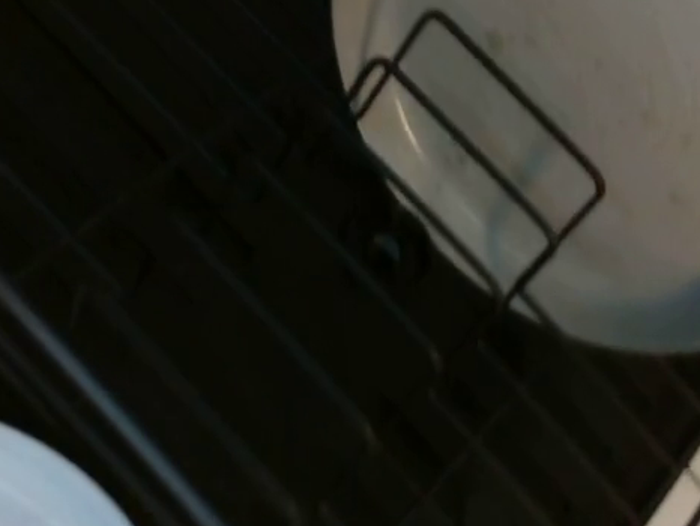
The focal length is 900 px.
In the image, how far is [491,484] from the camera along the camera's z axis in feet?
1.317

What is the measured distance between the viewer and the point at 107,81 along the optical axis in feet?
1.337

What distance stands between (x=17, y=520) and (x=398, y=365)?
175 millimetres

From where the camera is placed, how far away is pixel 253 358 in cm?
38.5

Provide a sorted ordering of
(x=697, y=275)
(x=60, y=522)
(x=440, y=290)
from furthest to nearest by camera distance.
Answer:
(x=440, y=290), (x=697, y=275), (x=60, y=522)

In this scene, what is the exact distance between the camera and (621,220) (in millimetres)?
373

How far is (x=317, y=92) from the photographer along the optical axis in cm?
44.2

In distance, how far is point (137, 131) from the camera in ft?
1.325

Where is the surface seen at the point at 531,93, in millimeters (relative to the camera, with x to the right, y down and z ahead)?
(74, -69, 376)

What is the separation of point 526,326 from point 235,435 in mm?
154

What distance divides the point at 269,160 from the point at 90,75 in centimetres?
8.5

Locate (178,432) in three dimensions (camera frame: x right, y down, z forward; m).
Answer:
(-0.068, 0.067, 0.358)

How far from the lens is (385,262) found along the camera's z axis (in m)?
0.424

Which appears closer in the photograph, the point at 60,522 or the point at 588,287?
the point at 60,522

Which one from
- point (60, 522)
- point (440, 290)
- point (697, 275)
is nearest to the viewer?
point (60, 522)

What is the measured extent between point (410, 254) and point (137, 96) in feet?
0.467

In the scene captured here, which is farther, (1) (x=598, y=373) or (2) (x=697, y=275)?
(1) (x=598, y=373)

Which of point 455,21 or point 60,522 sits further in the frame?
point 455,21

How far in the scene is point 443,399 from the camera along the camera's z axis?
410 mm

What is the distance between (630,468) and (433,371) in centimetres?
10.9

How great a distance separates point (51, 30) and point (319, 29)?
4.91 inches

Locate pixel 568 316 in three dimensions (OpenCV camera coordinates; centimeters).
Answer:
(9.4, 2.3, 38.7)

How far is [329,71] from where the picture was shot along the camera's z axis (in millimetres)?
448
